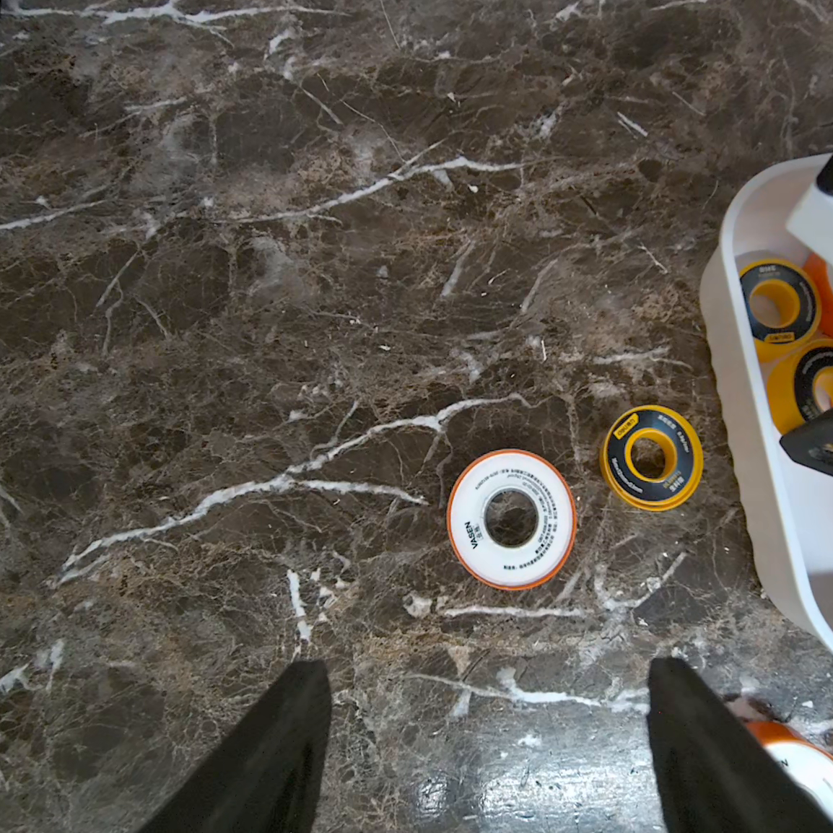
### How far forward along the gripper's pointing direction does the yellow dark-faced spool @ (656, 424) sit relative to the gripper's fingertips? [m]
Around 0.186 m to go.

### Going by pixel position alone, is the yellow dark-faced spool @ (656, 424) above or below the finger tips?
The yellow dark-faced spool @ (656, 424) appears above the finger tips in the camera image.

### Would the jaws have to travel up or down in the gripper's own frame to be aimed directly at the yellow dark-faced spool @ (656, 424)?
It's down in the gripper's frame.

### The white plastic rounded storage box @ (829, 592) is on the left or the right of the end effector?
Right, that's it.

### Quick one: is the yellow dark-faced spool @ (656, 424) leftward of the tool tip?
No.

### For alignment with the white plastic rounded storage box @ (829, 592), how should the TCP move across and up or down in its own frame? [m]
It's 0.194 m right and 0.122 m down.

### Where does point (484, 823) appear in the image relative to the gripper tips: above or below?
In the image, point (484, 823) is below the gripper tips.

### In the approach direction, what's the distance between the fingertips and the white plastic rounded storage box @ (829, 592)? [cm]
Estimated 13.7 cm.

